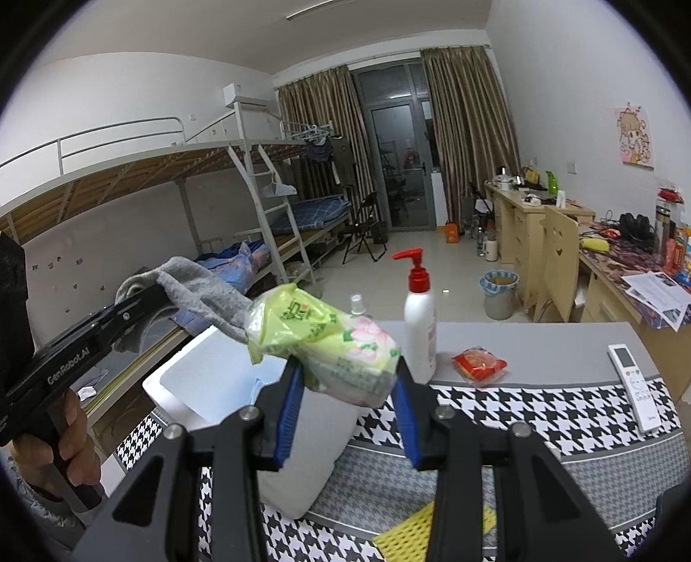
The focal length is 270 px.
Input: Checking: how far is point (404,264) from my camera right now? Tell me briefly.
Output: Point (404,264) is at a depth of 2.780 m.
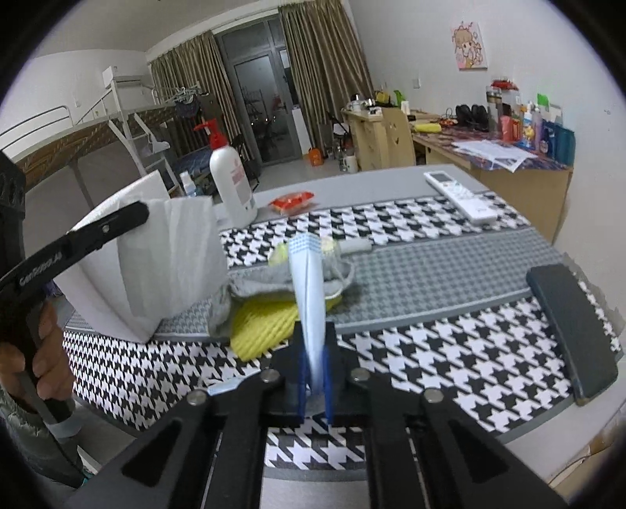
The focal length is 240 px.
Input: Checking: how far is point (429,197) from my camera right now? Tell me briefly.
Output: Point (429,197) is at a depth of 0.367 m.
